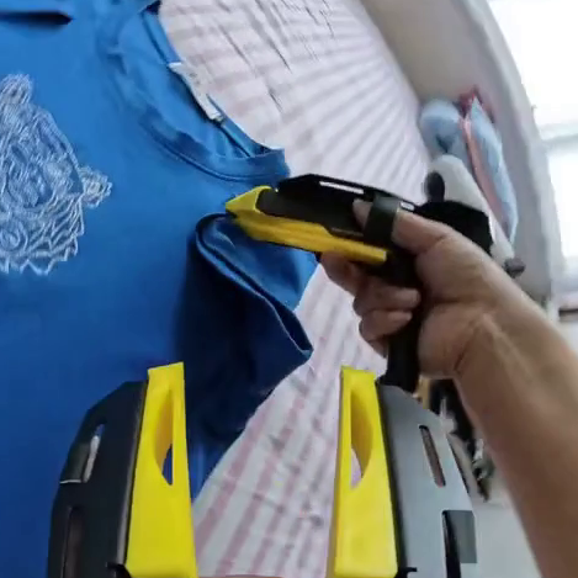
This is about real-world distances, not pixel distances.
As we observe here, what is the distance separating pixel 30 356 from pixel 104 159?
7.36 inches

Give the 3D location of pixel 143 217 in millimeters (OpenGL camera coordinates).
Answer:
(-132, 71, -304)

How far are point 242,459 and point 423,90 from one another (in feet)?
6.751

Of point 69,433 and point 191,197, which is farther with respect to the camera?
point 191,197

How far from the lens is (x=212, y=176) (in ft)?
1.266

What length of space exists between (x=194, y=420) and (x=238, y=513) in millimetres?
122

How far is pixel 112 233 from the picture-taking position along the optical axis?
0.275 metres

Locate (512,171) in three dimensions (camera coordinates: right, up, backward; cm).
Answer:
(126.2, 71.7, -174.0)

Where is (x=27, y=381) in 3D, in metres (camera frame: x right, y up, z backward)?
(-0.181, -0.056, -0.190)

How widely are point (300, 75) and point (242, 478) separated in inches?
28.00

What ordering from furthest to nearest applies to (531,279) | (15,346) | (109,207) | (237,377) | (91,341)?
(531,279)
(237,377)
(109,207)
(91,341)
(15,346)

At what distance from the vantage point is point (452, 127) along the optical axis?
132.4 cm

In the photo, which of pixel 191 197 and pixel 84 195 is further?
pixel 191 197

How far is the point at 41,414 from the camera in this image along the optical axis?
19.1 centimetres

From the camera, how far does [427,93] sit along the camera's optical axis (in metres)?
1.725

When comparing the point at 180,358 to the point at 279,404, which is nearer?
the point at 180,358

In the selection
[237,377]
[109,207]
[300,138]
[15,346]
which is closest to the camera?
[15,346]

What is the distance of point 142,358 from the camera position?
26.8cm

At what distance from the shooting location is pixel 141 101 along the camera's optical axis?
0.325 meters

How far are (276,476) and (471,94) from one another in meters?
2.050

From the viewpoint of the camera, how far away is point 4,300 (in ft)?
0.623

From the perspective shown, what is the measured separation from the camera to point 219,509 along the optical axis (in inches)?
11.31

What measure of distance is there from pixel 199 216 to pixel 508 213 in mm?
1559
